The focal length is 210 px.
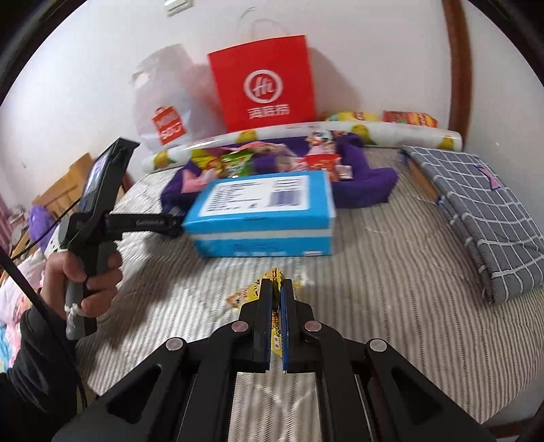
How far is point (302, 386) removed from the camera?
0.425ft

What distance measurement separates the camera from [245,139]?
43.3cm

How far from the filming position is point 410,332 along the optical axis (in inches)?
5.58

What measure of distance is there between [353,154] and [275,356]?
0.33 metres

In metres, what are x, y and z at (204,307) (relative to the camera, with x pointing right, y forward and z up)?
(-0.073, 0.195, -0.077)

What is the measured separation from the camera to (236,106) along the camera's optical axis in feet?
1.43

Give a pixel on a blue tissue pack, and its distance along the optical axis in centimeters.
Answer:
(262,211), 19.9 centimeters

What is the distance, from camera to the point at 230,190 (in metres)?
0.24

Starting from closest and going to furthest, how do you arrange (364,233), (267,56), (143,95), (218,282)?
(218,282)
(364,233)
(267,56)
(143,95)

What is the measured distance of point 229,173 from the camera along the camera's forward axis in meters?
0.31

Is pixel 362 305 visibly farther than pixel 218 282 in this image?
No

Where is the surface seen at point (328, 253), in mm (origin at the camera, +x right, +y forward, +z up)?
(54, 215, -23)

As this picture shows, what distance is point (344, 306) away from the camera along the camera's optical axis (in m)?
0.17

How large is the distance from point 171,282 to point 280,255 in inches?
5.23

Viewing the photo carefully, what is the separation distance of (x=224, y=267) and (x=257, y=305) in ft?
0.47

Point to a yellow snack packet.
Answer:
(252,292)

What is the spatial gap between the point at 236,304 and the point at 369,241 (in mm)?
161

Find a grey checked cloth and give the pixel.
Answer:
(476, 207)

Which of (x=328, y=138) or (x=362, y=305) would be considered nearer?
(x=362, y=305)

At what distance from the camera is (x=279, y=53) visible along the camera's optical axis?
33.2 cm
